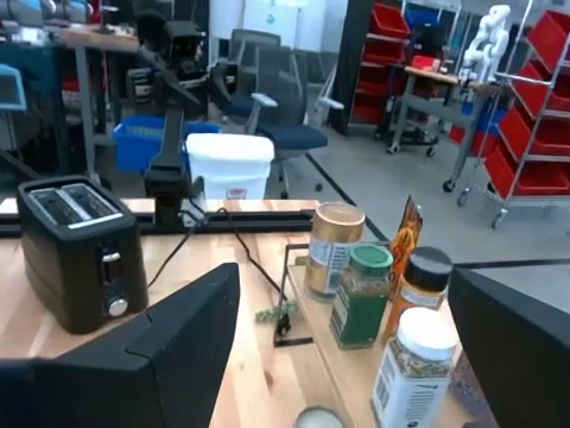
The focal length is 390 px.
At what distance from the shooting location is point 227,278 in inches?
3.74

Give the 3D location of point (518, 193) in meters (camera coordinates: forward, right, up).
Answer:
(2.878, 1.827, 0.163)

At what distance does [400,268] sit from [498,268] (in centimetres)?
230.3

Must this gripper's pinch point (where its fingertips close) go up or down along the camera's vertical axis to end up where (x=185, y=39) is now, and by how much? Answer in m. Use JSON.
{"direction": "up", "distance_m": 0.280}

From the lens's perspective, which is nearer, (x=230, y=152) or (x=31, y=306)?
(x=31, y=306)

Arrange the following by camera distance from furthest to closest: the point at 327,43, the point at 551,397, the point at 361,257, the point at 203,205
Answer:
the point at 327,43, the point at 203,205, the point at 361,257, the point at 551,397

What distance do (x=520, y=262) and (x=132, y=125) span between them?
2.613 metres

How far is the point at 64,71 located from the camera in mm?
2428

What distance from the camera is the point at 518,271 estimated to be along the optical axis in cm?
238.3

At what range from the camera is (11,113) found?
2307 millimetres

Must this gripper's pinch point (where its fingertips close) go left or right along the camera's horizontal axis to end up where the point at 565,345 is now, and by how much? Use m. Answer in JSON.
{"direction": "right", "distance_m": 0.030}

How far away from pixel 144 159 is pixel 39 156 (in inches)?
38.18

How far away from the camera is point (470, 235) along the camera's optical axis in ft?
9.063

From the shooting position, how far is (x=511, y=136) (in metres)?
2.865

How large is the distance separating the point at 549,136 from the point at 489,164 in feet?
1.543

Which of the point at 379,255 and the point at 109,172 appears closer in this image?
the point at 379,255

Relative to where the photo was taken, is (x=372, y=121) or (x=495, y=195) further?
(x=372, y=121)

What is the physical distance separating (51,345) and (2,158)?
14.57 inches

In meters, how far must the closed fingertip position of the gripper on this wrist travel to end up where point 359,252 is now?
0.274

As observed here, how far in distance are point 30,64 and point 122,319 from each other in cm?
218.3

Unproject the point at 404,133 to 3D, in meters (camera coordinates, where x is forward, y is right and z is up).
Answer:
(4.724, 1.498, 1.004)

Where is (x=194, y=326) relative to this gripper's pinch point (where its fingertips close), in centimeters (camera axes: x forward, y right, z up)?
(-3.4, -3.5, -0.2)

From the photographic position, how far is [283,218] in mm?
954

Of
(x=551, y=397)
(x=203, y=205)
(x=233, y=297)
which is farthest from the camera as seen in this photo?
(x=203, y=205)

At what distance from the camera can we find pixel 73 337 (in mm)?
573

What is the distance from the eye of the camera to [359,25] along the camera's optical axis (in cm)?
446.9

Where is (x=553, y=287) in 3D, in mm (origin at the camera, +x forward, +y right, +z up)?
(2255, 1666, -452)
